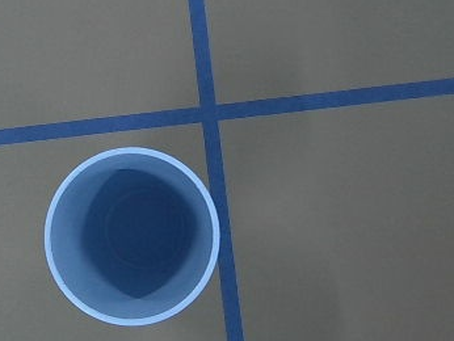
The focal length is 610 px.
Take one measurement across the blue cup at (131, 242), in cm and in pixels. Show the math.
True size: about 7.9 cm
Opposite edges: (131, 147), (131, 324)
Apparent size = 324 - 147 = 177 px
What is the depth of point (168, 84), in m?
0.388
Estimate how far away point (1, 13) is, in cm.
39.7
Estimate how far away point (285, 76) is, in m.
0.385
